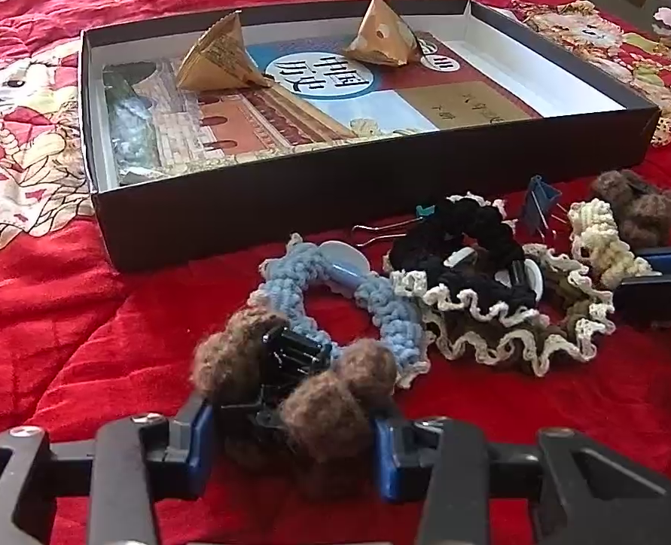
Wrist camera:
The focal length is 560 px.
Prompt: How far does point column 640, row 126 lie from the point of view of this shot?
Response: About 0.294 m from the camera.

Prompt: Distance from camera to point column 201, row 502 minus distance to point column 547, row 440: what is it?
Response: It's 0.054 m deeper.

Prompt: Tell me the distance from the camera to point column 428, row 164.
Response: It's 0.246 m away.

